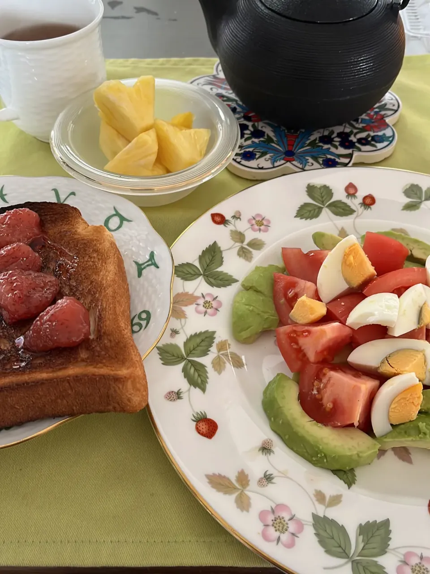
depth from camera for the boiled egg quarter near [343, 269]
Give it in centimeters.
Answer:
I'd estimate 41.0 centimeters.
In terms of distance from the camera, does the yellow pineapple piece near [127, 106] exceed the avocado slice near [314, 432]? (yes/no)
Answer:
Yes
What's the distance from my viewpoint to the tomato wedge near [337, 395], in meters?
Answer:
Close to 0.368 meters.
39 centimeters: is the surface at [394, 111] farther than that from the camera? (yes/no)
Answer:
Yes
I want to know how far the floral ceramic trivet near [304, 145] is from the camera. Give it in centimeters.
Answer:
It's 52.2 centimeters away.
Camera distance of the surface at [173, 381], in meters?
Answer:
About 0.376 meters from the camera.
